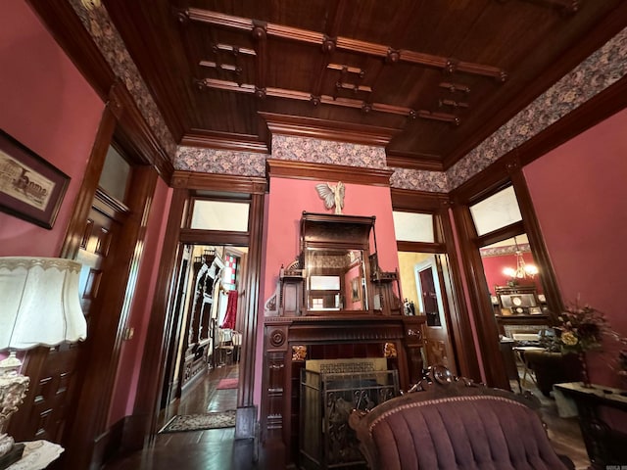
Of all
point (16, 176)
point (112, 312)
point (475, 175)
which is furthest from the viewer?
point (475, 175)

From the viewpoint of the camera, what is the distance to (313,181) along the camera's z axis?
321cm

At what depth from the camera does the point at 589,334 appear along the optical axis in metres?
2.09

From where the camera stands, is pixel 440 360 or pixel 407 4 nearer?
pixel 407 4

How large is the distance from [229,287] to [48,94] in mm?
6426

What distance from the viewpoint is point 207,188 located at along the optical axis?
11.0ft

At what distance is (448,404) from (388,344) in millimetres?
1391

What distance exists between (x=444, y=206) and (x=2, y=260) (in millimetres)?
4548

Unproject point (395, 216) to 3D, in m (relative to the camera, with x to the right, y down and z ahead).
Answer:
(1.33, -0.29, 3.99)

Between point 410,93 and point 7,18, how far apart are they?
11.0 ft

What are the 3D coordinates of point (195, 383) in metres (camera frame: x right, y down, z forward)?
(-2.20, 2.76, 4.55)

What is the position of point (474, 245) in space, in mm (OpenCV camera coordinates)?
(2447, 156, 3719)

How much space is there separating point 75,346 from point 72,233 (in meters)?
1.02

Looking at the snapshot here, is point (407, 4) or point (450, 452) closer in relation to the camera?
point (450, 452)

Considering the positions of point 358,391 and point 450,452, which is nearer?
point 450,452

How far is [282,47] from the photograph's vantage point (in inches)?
97.0

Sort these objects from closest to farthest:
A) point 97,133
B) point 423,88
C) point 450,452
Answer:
point 450,452 < point 97,133 < point 423,88

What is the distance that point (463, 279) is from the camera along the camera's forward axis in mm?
3664

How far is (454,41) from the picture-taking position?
2.44 metres

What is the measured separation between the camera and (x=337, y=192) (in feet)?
10.2

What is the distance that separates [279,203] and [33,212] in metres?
2.01

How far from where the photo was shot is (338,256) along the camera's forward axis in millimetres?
2883

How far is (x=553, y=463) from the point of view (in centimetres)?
110
